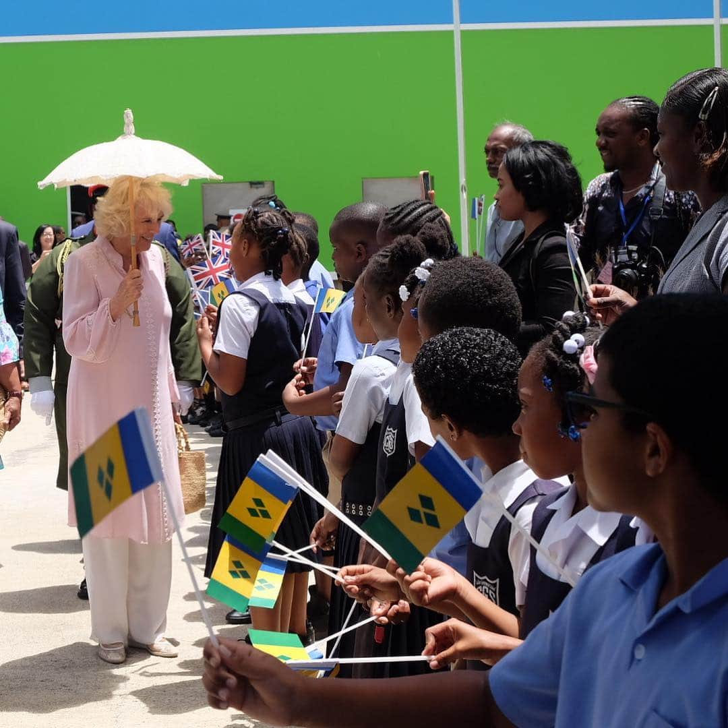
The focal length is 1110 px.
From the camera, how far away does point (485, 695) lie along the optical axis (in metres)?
1.60

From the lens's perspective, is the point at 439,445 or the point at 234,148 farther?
the point at 234,148

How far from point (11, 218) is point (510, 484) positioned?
17.0 meters

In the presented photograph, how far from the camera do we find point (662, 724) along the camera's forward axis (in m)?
1.25

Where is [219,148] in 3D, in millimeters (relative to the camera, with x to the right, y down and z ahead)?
(-2350, -3501, 18031)

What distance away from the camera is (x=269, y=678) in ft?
5.25

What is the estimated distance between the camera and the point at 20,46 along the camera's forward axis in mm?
18000

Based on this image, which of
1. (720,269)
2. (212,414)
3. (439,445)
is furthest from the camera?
(212,414)

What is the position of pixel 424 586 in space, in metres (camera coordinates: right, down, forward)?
(0.12, 0.44, 2.19)

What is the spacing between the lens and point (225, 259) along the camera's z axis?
6.58m

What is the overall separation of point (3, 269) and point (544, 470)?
614cm

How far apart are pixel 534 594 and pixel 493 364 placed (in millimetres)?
699

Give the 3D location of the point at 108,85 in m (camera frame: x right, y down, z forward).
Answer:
(-4.13, -4.50, 17.92)

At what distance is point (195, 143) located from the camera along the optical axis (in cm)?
1800

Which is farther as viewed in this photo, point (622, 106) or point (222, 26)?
point (222, 26)

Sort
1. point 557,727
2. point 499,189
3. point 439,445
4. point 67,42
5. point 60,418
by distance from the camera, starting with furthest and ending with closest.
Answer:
point 67,42
point 60,418
point 499,189
point 439,445
point 557,727

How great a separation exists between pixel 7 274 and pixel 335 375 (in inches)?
161

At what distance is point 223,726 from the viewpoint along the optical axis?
411 centimetres

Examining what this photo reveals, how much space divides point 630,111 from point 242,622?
2895 millimetres

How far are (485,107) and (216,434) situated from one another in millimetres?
9032

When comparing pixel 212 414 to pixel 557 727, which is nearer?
pixel 557 727

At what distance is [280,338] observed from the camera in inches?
189

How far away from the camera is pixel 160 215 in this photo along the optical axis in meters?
4.91
